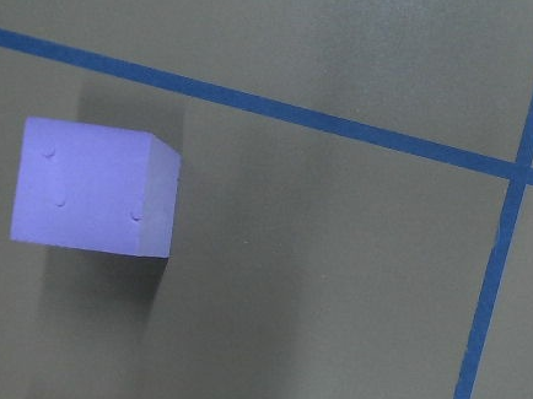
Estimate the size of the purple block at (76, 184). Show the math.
Physical span ≈ 7.8 cm
Endpoints: (18, 177), (174, 198)
Apparent span = √((174 − 18)² + (198 − 177)²) = 157 px
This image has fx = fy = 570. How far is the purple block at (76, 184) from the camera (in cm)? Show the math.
Depth = focal length × physical span ÷ apparent span = 570 × 7.8 ÷ 157 = 28.3 cm
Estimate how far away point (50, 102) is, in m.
0.332
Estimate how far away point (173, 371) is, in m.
0.334
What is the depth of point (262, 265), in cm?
33.5
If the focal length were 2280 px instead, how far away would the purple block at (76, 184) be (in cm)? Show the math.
Depth = focal length × physical span ÷ apparent span = 2280 × 7.8 ÷ 157 = 113.3 cm
